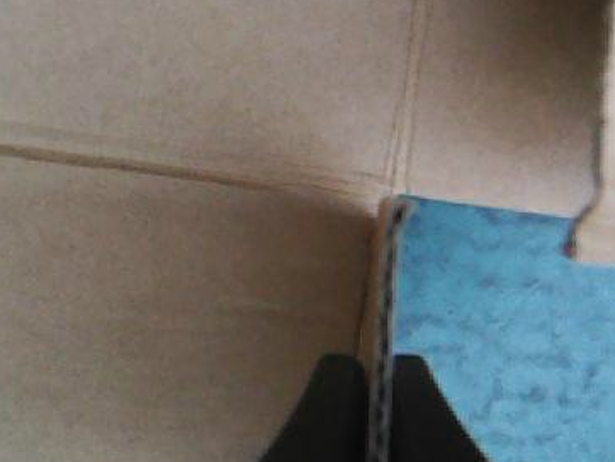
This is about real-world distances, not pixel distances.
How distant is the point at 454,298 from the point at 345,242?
2.4 cm

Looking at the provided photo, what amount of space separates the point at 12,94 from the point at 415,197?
0.072 metres

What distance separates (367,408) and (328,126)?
0.060 metres

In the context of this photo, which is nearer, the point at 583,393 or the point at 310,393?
the point at 310,393

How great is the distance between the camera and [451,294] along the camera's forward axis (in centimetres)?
16.0

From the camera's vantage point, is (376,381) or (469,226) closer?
(376,381)

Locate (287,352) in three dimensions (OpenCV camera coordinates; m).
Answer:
(-0.004, 0.023, 0.159)

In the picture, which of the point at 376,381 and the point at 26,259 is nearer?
the point at 376,381

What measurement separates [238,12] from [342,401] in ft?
0.235

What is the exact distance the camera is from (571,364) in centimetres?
16.6

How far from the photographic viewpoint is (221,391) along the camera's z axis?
15.9 cm

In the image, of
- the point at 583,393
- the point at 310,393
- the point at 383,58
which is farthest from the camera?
the point at 583,393

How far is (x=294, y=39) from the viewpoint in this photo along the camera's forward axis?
144 mm

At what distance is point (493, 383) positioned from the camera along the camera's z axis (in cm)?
16.6

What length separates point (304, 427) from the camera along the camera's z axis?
9.7 cm

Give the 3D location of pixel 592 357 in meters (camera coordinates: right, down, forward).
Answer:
(0.057, 0.025, 0.166)

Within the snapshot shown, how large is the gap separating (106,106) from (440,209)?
62 millimetres

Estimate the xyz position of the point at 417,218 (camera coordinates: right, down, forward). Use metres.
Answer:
(0.020, -0.002, 0.155)

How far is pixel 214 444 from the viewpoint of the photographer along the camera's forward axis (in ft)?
0.530

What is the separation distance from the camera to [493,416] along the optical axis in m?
0.168

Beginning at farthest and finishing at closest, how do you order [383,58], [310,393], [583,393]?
1. [583,393]
2. [383,58]
3. [310,393]

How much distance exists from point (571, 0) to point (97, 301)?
100 millimetres

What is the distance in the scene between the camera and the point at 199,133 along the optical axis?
147 millimetres
